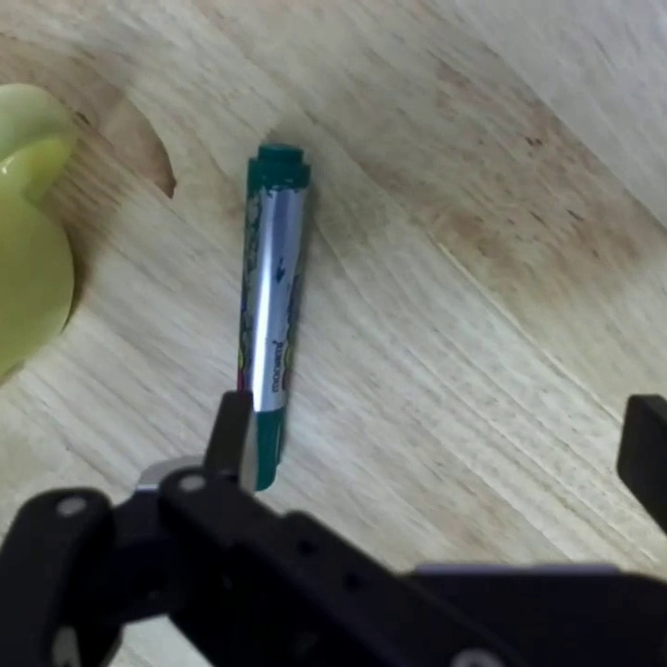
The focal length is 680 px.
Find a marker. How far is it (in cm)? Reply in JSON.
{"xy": [273, 296], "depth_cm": 21.7}
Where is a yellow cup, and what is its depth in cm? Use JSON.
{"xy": [5, 270], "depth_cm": 18.8}
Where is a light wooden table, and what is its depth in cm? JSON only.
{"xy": [507, 353], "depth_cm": 23.3}
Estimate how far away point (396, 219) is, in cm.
22.3
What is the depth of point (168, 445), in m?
0.257
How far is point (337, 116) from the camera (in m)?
0.215
